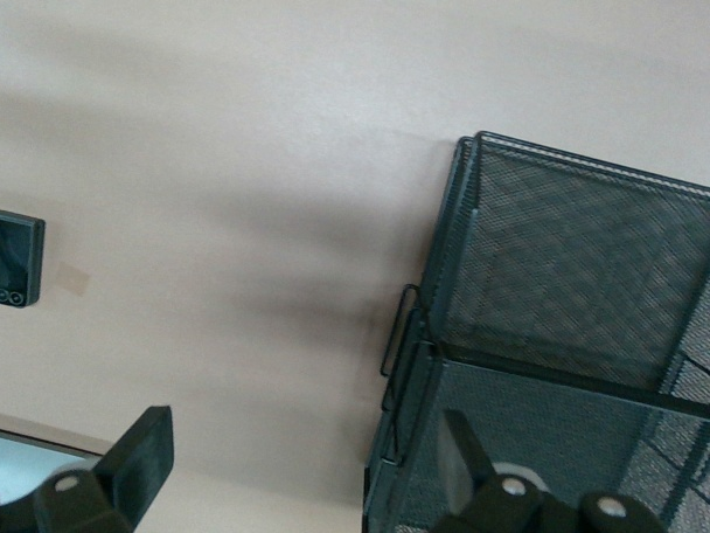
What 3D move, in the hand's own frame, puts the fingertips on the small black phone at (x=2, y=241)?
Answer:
left: 0.290 m, up: 0.043 m and forward: 0.248 m
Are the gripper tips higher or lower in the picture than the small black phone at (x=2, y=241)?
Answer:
lower
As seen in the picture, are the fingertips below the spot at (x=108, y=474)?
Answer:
no
